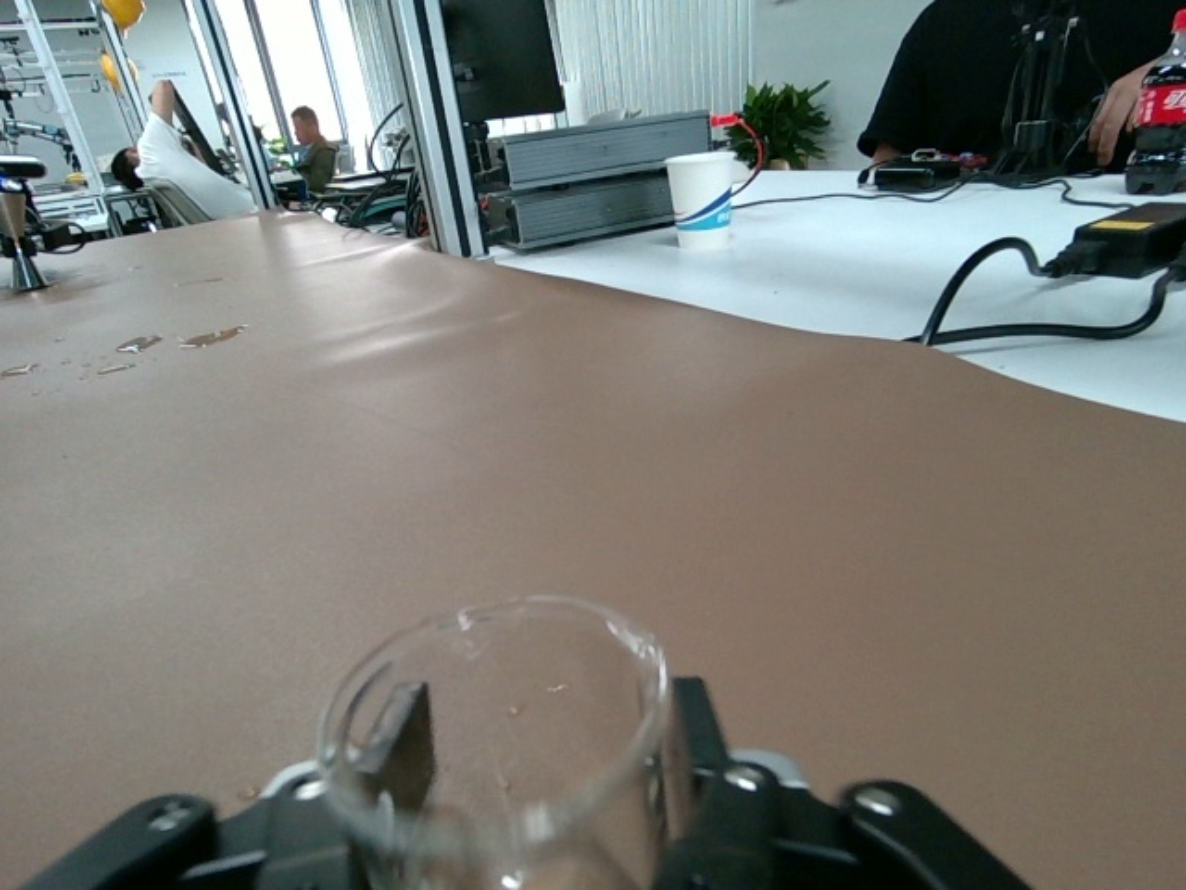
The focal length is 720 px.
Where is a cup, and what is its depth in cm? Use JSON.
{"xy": [488, 746], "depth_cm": 16.3}
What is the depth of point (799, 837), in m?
0.106
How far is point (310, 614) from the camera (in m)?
0.223
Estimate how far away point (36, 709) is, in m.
0.197
